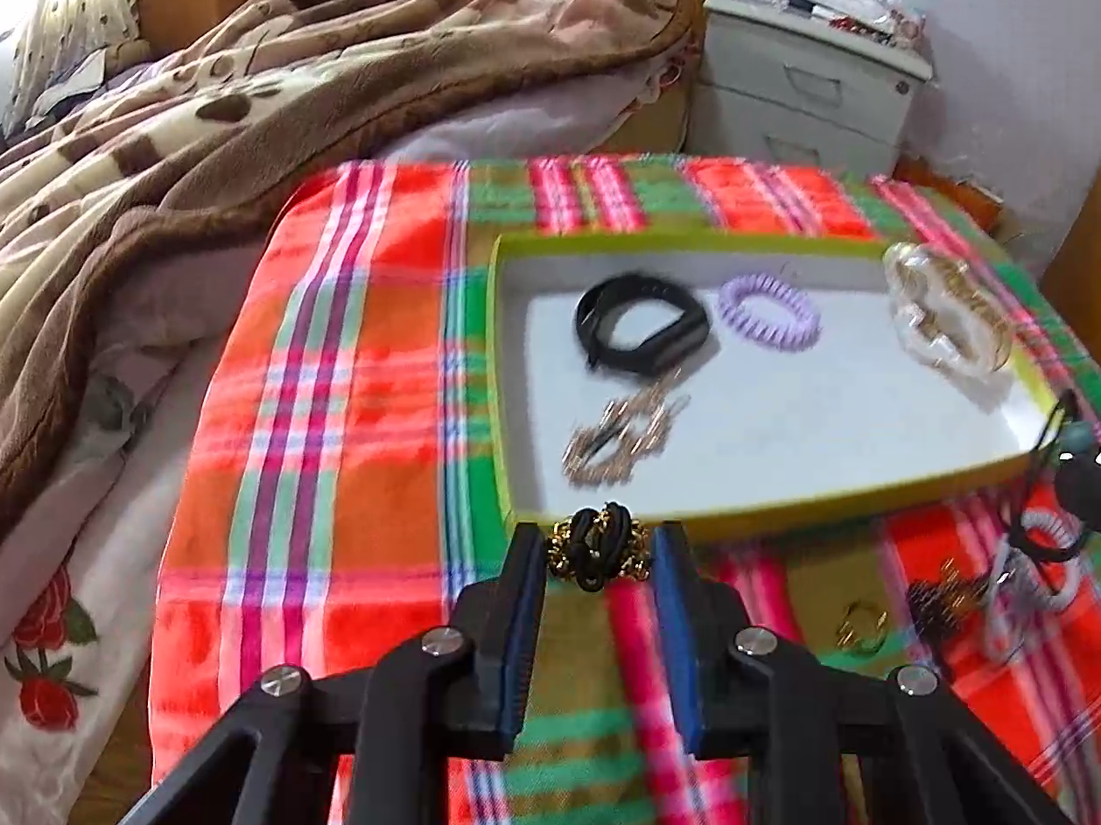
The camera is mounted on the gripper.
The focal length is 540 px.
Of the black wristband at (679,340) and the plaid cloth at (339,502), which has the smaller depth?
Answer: plaid cloth
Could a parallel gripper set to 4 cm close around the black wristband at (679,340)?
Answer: No
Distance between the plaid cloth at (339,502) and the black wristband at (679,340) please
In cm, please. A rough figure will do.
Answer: 15
